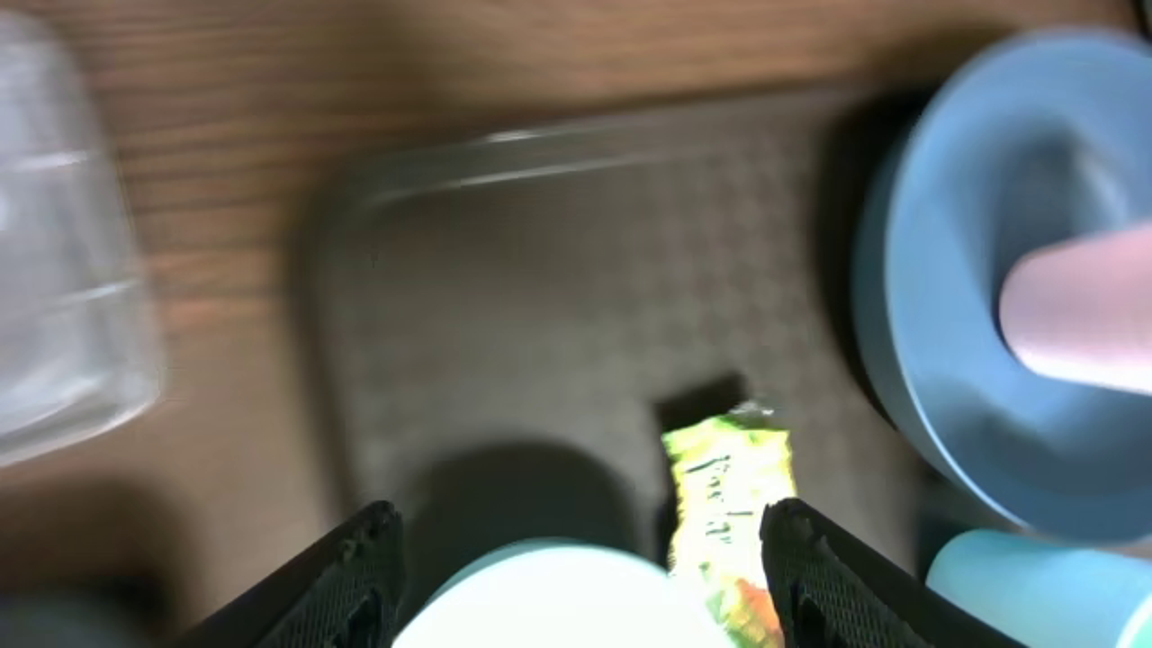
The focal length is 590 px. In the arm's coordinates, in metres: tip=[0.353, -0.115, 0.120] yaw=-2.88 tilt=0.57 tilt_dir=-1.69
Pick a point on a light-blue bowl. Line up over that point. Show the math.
Light-blue bowl: at (1021, 170)
Going straight down, the gripper lands at: (497, 435)
Gap right in the picture ≈ 0.247 m
Gap up in the picture ≈ 0.121 m
Picture right, in the arm's axes = (cos(yaw), sin(yaw)) = (cos(-2.88), sin(-2.88)) = (-0.966, -0.259)
Picture up, in the arm's axes = (-sin(yaw), cos(yaw)) = (0.259, -0.966)
Move = gap right × picture right + gap up × picture up = 0.247 × (-0.966, -0.259) + 0.121 × (0.259, -0.966) = (-0.207, -0.181) m
Target = tip + move = (0.353, -0.115) + (-0.207, -0.181) = (0.146, -0.296) m
Distance to move = √((-0.207)² + (-0.181)²) = 0.275 m
Lined up before the move (within 0.02 m)? 0.275 ≥ 0.02, so no
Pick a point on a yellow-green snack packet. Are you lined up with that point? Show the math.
Yellow-green snack packet: at (729, 456)
Going straight down, the gripper lands at: (497, 435)
Gap right in the picture ≈ 0.087 m
Gap up in the picture ≈ -0.008 m
Picture right, in the arm's axes = (cos(yaw), sin(yaw)) = (cos(-2.88), sin(-2.88)) = (-0.966, -0.259)
Picture up, in the arm's axes = (-sin(yaw), cos(yaw)) = (0.259, -0.966)
Move = gap right × picture right + gap up × picture up = 0.087 × (-0.966, -0.259) + (-0.008) × (0.259, -0.966) = (-0.086, -0.015) m
Target = tip + move = (0.353, -0.115) + (-0.086, -0.015) = (0.267, -0.130) m
Distance to move = √((-0.086)² + (-0.015)²) = 0.087 m
Lined up (within 0.02 m)? 0.087 ≥ 0.02, so no
